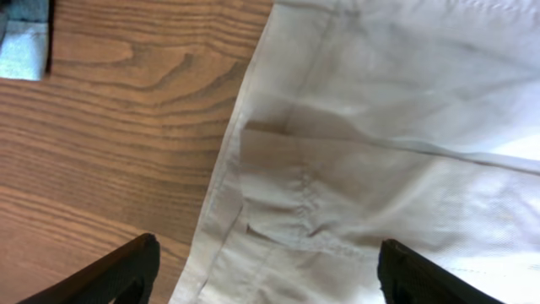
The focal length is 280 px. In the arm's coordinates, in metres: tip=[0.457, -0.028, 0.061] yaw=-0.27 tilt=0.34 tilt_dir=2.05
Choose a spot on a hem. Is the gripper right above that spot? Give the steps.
Hem: at (275, 177)
Going straight down, the gripper lands at: (296, 188)
Gap right in the picture ≈ -0.013 m
Gap up in the picture ≈ 0.005 m
Picture right, in the arm's axes = (cos(yaw), sin(yaw)) = (cos(-0.27), sin(-0.27)) = (0.964, -0.267)
Picture up, in the arm's axes = (-sin(yaw), cos(yaw)) = (0.267, 0.964)
Move = gap right · picture right + gap up · picture up = -0.013 · (0.964, -0.267) + 0.005 · (0.267, 0.964) = (-0.011, 0.008) m
New position = tip + move = (0.457, -0.028) + (-0.011, 0.008) = (0.446, -0.020) m
Distance to move = √((-0.011)² + 0.008²) = 0.014 m
Lined up (within 0.02 m)? 0.014 < 0.02, so yes
